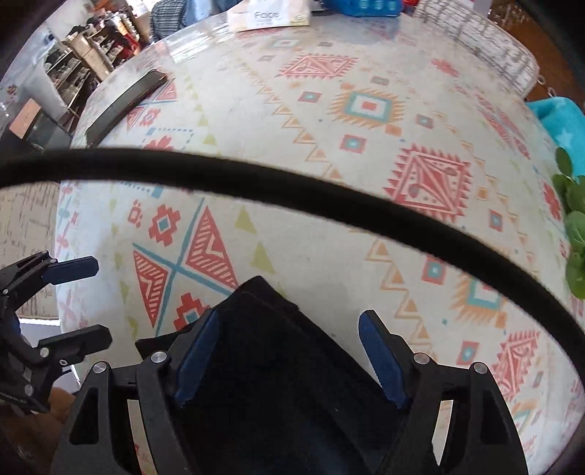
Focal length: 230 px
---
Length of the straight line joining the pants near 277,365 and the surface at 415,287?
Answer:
approx. 10.4cm
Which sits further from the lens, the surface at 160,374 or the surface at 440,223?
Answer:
the surface at 440,223
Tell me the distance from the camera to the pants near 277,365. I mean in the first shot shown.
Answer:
approx. 12.9cm
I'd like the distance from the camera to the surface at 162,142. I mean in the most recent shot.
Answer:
approx. 18.8cm
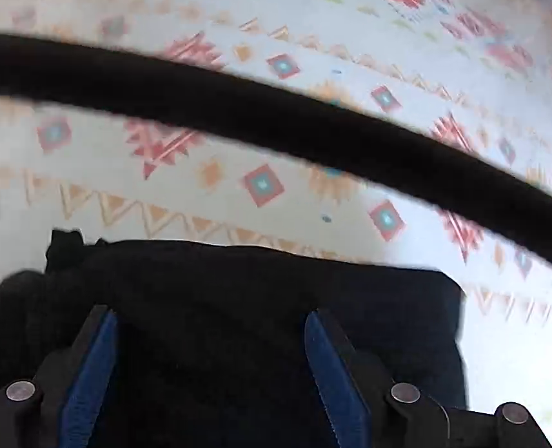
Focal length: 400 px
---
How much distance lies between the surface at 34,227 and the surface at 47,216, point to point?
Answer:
approx. 0.7cm
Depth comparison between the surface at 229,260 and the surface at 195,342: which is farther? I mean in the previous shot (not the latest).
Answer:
the surface at 229,260
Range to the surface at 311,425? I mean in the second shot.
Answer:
approx. 11.7cm
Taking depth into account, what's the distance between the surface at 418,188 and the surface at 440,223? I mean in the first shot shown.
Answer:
approx. 3.2cm
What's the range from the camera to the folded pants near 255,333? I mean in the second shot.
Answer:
approx. 12.5cm
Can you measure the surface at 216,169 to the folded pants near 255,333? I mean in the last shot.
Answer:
approx. 7.4cm
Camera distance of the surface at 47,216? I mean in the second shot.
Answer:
approx. 13.9cm
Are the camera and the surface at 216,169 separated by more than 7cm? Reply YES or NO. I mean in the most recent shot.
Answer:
YES
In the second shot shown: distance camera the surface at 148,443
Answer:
approx. 10.3cm
